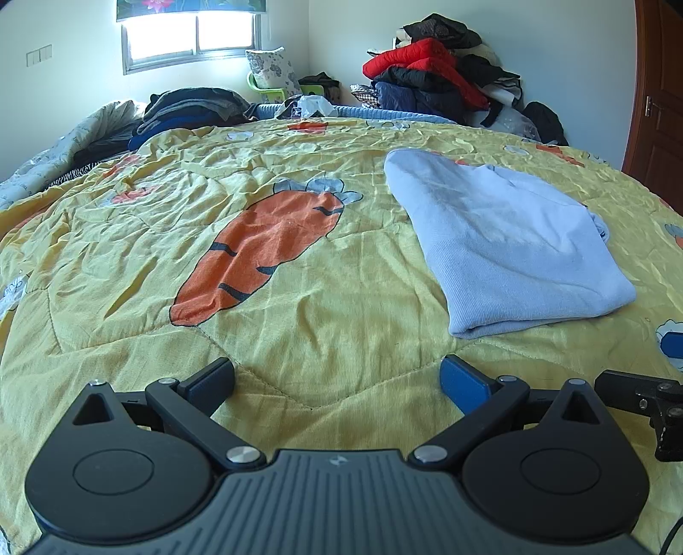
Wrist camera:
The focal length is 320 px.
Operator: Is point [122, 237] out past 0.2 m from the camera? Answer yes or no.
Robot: yes
